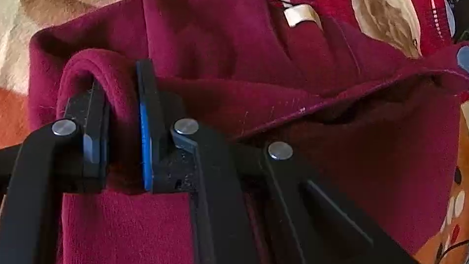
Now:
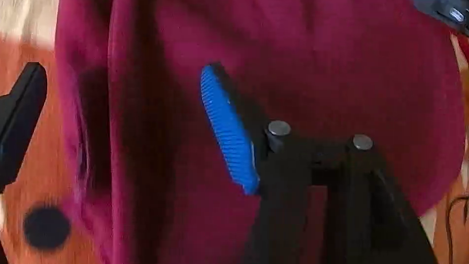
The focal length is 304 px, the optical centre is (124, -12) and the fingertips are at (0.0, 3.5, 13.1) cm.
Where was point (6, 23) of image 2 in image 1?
out of view
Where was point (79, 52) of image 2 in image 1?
[52, 113]
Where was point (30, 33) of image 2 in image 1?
[7, 79]
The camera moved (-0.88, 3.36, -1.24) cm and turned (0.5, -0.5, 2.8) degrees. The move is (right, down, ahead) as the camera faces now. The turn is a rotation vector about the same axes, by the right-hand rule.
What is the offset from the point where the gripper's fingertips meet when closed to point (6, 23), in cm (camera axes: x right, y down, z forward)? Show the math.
Match in image 1: out of view, so can't triangulate
Depth: about 18.9 cm
Right of the camera: about -7.8 cm
Down from the camera: about 2.3 cm
From the fingertips = (right, down, depth) - fingertips = (-7.8, 2.3, 18.9) - (0.0, 3.5, 13.1) = (-7.8, -1.2, 5.8) cm
Would the fingertips close on that exact spot? no
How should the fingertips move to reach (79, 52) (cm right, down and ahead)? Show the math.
Match in image 1: (52, 113)
Lens distortion: too large to triangulate
Depth: about 15.1 cm
Right of the camera = (x - centre x) * depth / focal length = (79 - 124) * 15.1 / 304 = -2.2 cm
Down from the camera = (y - centre y) * depth / focal length = (52 - (-12)) * 15.1 / 304 = 3.2 cm
From the fingertips = (right, down, depth) - fingertips = (-2.2, 3.2, 15.1) - (0.0, 3.5, 13.1) = (-2.2, -0.3, 2.0) cm
Would the fingertips close on that exact spot? no
